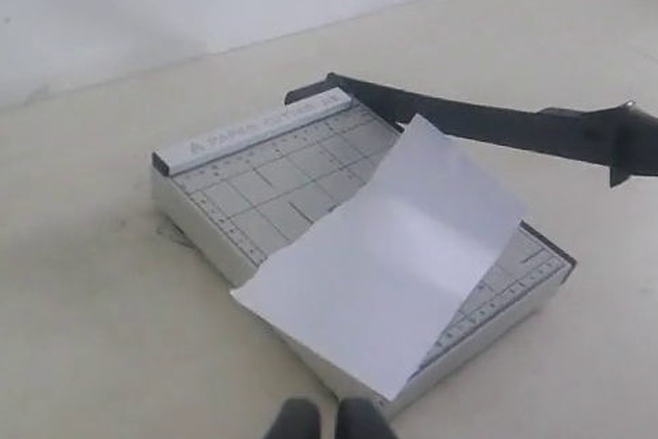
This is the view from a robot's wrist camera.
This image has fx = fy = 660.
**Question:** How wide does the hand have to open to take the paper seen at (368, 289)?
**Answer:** ~10.3 centimeters

